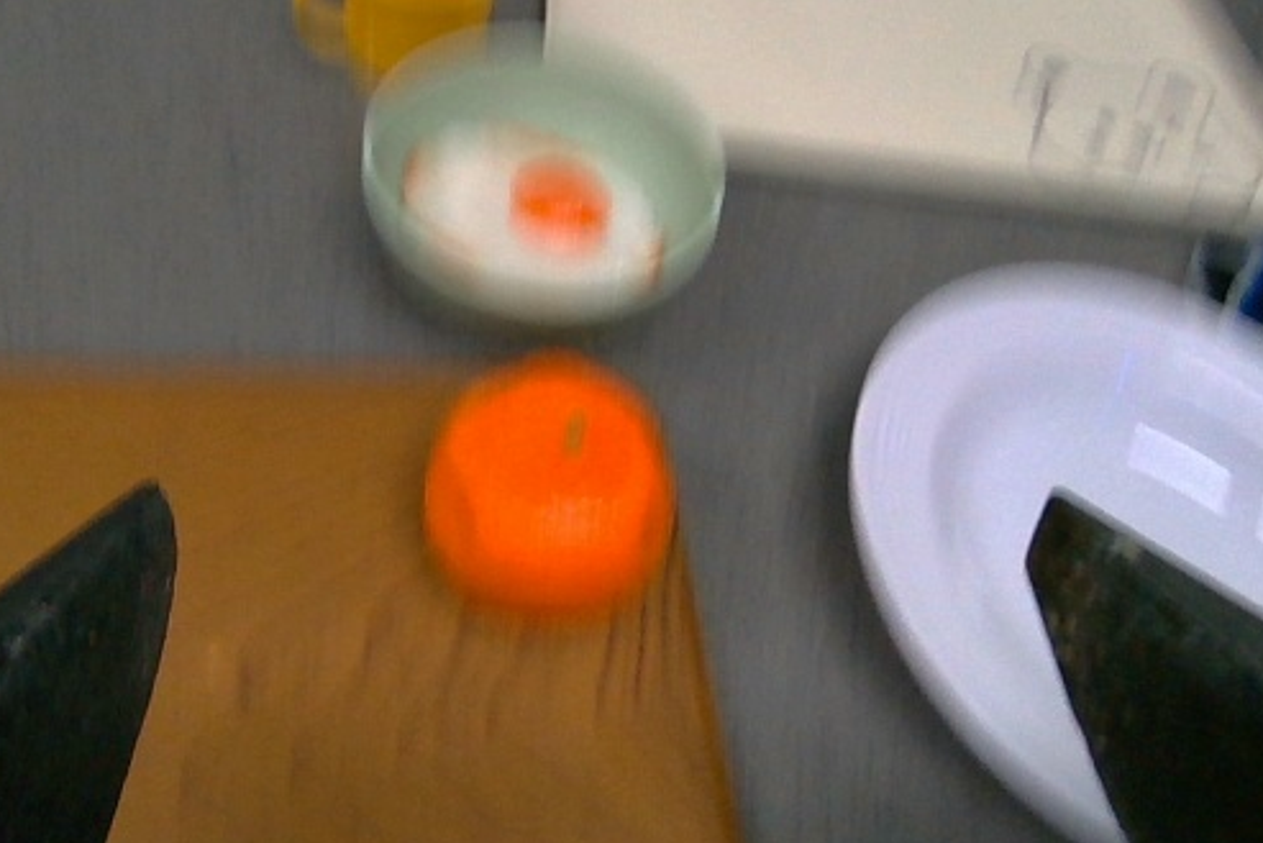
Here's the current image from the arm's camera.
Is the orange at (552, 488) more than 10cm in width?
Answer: No
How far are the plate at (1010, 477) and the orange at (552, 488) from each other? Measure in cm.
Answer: 19.9cm
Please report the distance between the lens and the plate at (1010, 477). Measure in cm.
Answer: 37.8cm
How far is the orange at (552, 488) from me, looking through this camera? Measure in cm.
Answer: 28.5cm
